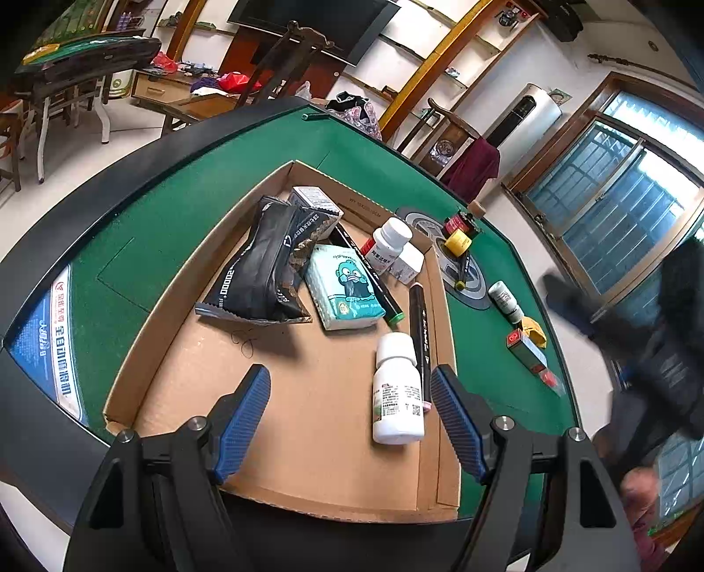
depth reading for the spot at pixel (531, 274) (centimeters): 145.2
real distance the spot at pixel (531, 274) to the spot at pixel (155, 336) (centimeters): 184.5
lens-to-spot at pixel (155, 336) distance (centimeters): 11.4
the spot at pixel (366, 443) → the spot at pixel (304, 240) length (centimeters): 15.5
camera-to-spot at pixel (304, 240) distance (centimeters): 20.3
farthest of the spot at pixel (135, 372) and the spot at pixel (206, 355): spot at pixel (206, 355)
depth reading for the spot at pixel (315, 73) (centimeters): 165.5
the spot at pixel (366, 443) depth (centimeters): 16.5
